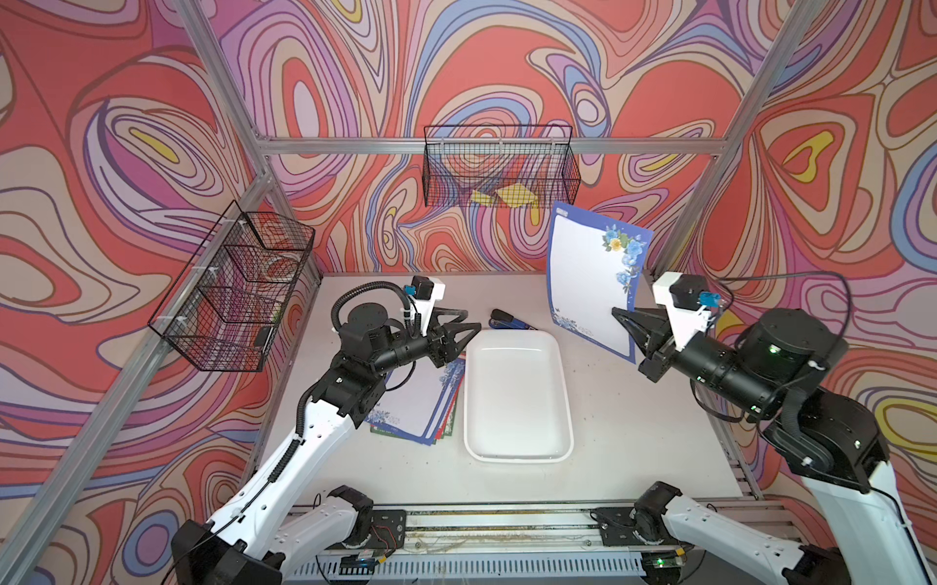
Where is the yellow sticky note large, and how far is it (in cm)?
(516, 195), 92.5 cm
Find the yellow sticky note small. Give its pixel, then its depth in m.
(486, 201), 0.851 m
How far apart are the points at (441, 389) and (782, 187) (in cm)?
90.5
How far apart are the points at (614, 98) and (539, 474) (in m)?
0.907
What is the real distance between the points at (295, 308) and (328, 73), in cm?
67.1
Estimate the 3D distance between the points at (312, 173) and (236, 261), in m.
0.338
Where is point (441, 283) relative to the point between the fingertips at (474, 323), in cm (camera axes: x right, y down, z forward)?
-5.3, -6.7, -7.9
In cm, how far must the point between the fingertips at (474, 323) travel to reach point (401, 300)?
15.9
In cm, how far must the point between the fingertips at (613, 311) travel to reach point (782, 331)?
20.1
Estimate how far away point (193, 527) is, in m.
0.391
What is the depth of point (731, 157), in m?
0.921
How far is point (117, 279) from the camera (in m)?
0.565
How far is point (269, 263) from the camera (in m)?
0.876
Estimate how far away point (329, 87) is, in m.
0.826
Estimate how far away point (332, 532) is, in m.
0.584
